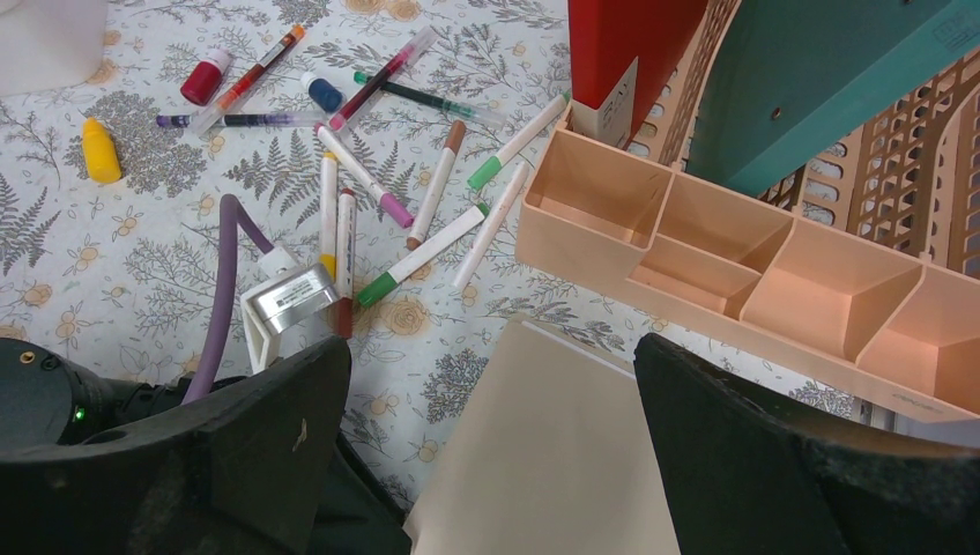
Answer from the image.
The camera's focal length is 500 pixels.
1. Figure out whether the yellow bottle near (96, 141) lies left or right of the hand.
Left.
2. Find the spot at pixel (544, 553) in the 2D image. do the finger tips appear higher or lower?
Higher.
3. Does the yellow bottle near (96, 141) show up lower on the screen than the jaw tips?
No.
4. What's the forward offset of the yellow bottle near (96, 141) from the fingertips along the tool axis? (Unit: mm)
About 263 millimeters.
